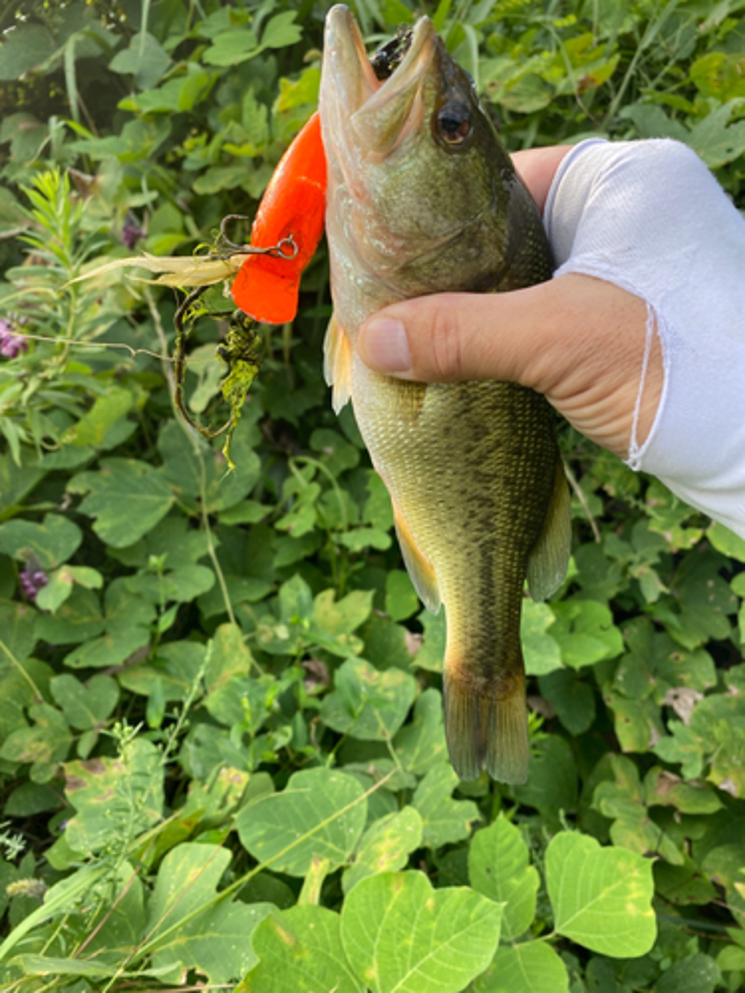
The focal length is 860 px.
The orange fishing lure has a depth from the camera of 0.250 m.
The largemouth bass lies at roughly 0.255 m from the camera.
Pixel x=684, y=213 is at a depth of 0.257 m.
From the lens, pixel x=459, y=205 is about 0.240 m away.
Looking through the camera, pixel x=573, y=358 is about 0.249 m away.
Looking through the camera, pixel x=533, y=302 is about 0.246 m away.
